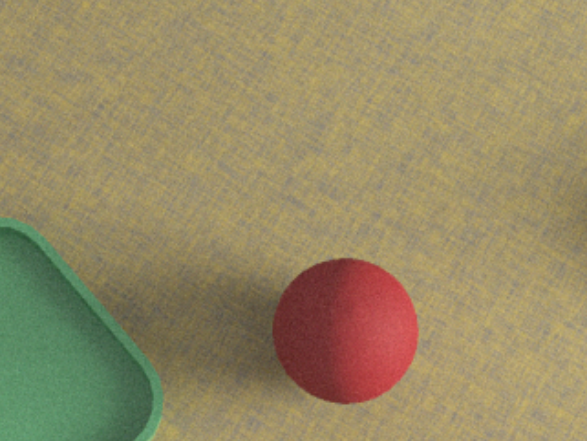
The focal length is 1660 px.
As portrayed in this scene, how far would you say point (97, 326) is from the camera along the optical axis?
2.543 ft

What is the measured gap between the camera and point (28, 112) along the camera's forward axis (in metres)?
0.81

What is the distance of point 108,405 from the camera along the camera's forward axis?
765 mm

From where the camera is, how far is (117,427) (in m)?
0.76

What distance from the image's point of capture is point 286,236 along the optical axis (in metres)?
0.80

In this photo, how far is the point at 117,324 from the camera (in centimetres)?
76.6
